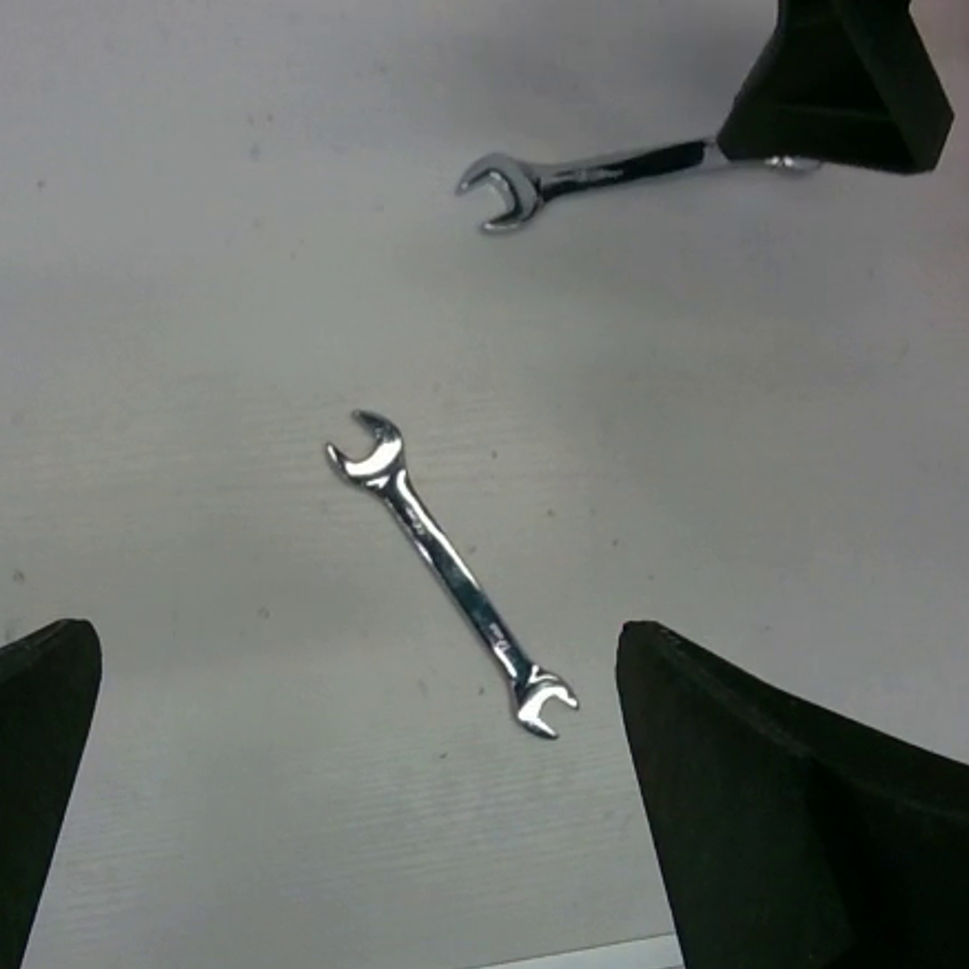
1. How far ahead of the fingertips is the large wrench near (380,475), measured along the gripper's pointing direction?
15 cm
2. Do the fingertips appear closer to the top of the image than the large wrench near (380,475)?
no
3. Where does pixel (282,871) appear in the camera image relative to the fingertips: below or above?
below
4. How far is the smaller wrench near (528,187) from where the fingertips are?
27 cm
